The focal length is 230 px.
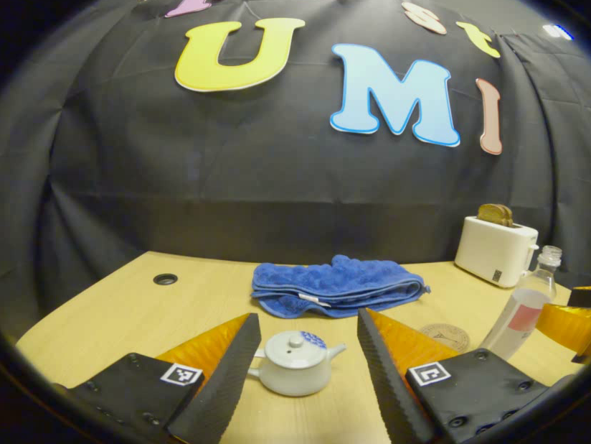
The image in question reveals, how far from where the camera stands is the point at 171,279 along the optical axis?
0.459 metres

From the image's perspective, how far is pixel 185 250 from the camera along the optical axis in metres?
0.587

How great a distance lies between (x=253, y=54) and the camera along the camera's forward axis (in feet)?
1.423

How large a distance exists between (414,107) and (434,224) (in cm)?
36.4

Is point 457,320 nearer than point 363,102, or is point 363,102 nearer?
point 457,320

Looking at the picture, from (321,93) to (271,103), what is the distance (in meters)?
0.128

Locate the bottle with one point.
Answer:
(523, 306)

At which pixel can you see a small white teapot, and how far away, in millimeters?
[294,370], 182 millimeters

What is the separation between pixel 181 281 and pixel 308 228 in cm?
33.5

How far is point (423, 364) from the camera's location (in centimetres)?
6.8

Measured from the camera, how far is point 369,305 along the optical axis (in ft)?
1.269

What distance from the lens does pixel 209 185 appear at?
520 millimetres

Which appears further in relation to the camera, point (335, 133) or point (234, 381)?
point (335, 133)

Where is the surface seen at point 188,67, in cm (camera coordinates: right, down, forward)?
(-28.9, -45.3, 42.1)

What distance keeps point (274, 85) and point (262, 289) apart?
1.732 feet

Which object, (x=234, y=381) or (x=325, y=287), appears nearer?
(x=234, y=381)

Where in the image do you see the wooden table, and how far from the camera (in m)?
[136, 317], 0.289 m

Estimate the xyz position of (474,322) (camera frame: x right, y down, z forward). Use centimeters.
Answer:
(31.5, 21.1, 27.8)

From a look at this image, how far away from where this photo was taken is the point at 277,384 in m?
0.188

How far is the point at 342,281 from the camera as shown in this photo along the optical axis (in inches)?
17.03
